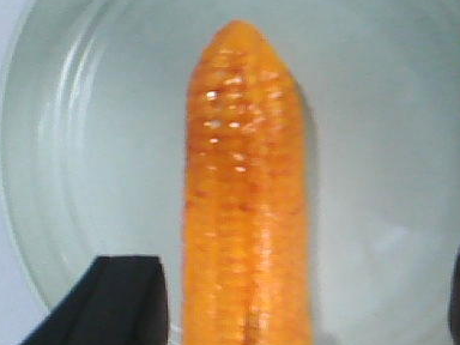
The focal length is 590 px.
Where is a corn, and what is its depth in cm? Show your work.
Location: (246, 280)
Endpoints: (183, 227), (307, 227)
Apparent span = 307 - 183 = 124 px
Real span ≈ 3.9 cm
Depth = focal length * real span / apparent span = 590 * 3.9 / 124 = 18.6 cm
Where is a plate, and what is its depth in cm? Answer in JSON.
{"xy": [453, 100], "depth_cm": 19.1}
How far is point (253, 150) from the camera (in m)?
0.17
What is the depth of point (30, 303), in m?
0.26
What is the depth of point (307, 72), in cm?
20.4
